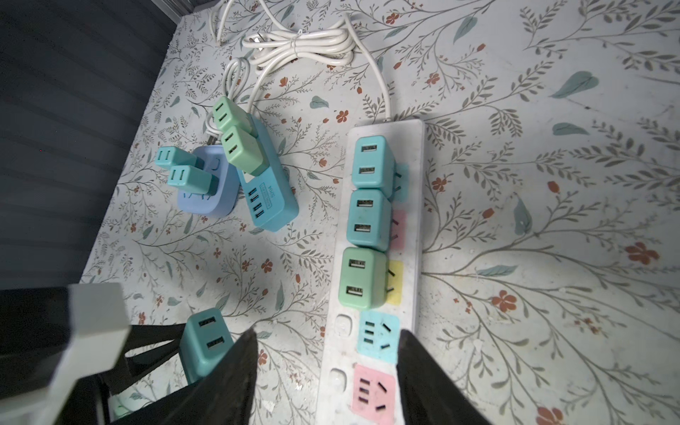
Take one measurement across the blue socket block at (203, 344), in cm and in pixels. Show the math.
Real span ≈ 4.1 cm
Endpoints: (179, 354), (230, 334)
Span in pixels = √((230 - 179)² + (354 - 334)²) = 55 px
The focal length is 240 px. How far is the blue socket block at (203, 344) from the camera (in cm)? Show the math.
Depth = focal length × real span / span in pixels = 240 × 4.1 / 55 = 17.9 cm
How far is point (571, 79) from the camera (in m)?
0.21
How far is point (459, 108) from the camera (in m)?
0.24
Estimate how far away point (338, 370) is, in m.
0.21
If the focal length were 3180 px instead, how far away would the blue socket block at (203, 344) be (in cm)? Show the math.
Depth = focal length × real span / span in pixels = 3180 × 4.1 / 55 = 237.1 cm
